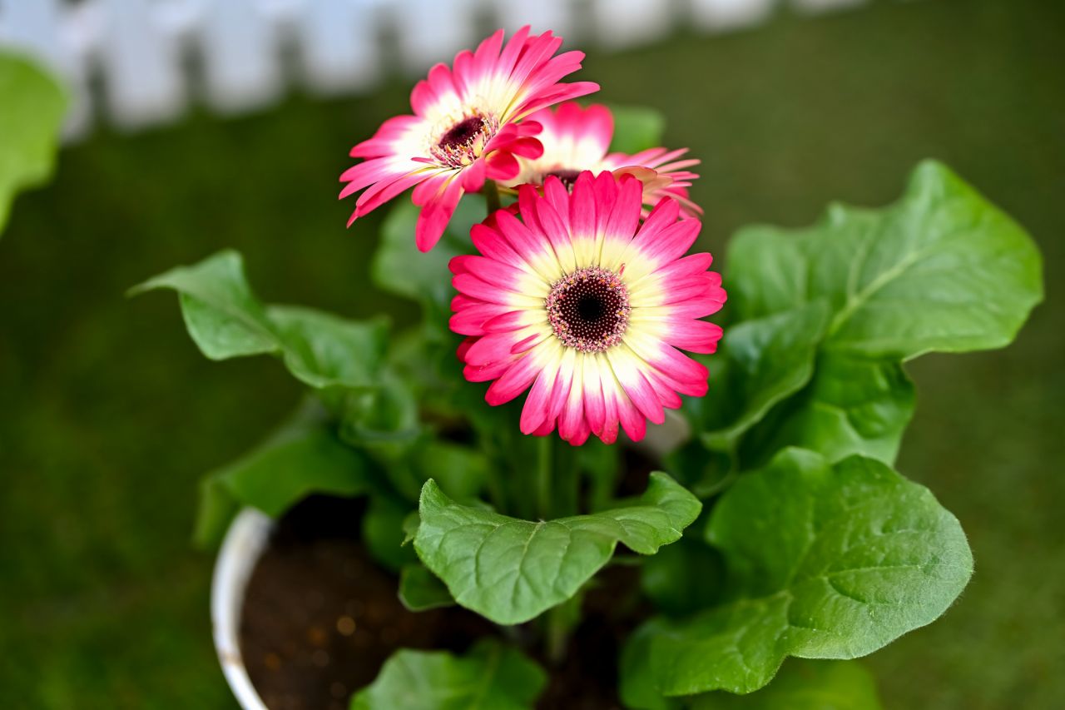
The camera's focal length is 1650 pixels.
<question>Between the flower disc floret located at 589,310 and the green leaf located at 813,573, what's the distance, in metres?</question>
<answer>I get 0.118 metres.</answer>
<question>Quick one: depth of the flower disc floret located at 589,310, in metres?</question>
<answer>Estimated at 0.478 metres.</answer>
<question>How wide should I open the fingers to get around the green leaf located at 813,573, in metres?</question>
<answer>Close to 0.066 metres.</answer>
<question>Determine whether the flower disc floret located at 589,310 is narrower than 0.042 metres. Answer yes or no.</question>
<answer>yes</answer>
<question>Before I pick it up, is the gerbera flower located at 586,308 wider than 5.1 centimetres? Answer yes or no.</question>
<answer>yes</answer>
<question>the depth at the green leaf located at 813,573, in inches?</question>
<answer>20.5 inches, roughly.</answer>
